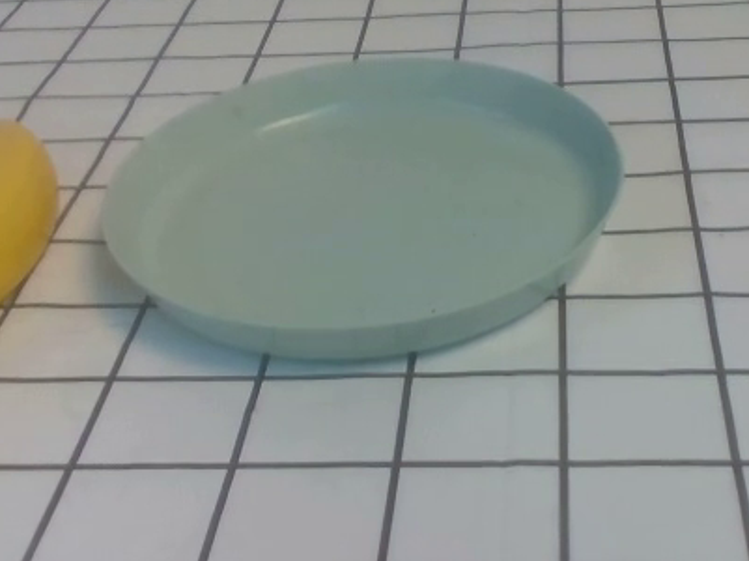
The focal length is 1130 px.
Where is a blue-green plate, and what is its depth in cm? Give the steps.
Position in the image: (383, 206)
Opposite edges: (104, 235), (619, 184)
Apparent span = sqrt((619 - 104)^2 + (235 - 184)^2) = 518 px
Real span: about 18.2 cm
Distance = focal length * real span / apparent span = 1130 * 18.2 / 518 = 39.7 cm
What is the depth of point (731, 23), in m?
0.54
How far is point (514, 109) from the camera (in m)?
0.46
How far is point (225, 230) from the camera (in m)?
0.42
